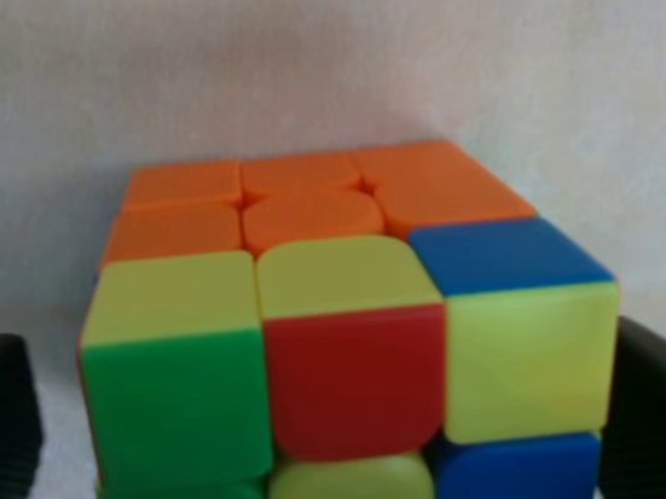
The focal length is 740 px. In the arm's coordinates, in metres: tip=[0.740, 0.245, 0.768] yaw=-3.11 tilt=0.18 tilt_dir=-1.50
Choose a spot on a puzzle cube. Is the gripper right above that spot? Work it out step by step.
Puzzle cube: pixel (340, 342)
Spot straight below the gripper: (305, 381)
Gap right in the image: about 0.003 m
Gap up in the image: about 0.021 m
Image right, in the arm's axes = (cos(yaw), sin(yaw)) = (cos(-3.11), sin(-3.11)) = (-1.000, -0.032)
Image up, in the arm's axes = (-sin(yaw), cos(yaw)) = (0.032, -1.000)
Move = gap right * image right + gap up * image up = 0.003 * (-1.000, -0.032) + 0.021 * (0.032, -1.000) = (-0.002, -0.021) m
Target = tip + move = (0.740, 0.245) + (-0.002, -0.021) = (0.738, 0.224) m
Length of the move = sqrt((-0.002)^2 + (-0.021)^2) = 0.021 m
Lined up (within 0.02 m)? 0.021 >= 0.02, so no
